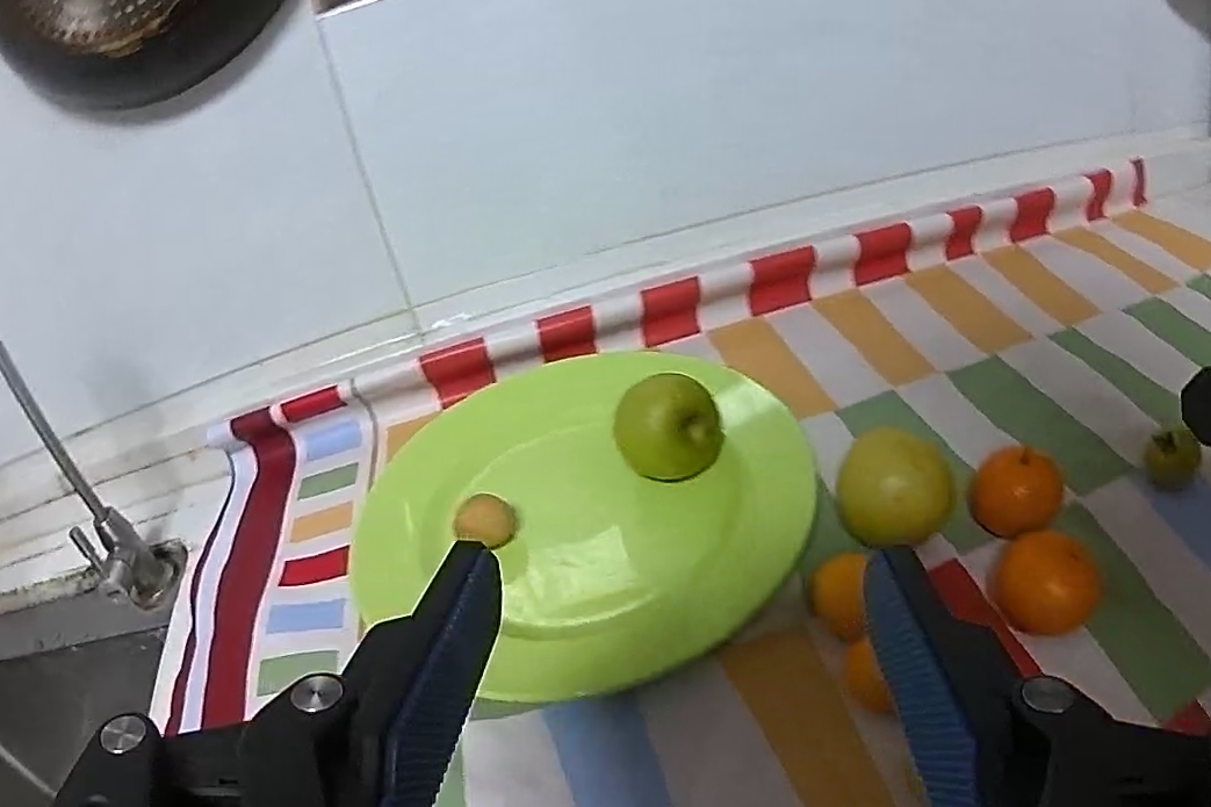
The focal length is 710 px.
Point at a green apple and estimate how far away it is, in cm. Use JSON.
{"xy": [667, 425], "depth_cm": 31.5}
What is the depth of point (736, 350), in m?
0.429
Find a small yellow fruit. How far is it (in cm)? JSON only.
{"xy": [487, 519], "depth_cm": 30.7}
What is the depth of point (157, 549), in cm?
35.8
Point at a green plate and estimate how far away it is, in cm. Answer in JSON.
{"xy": [628, 577], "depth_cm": 29.2}
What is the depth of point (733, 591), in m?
0.265
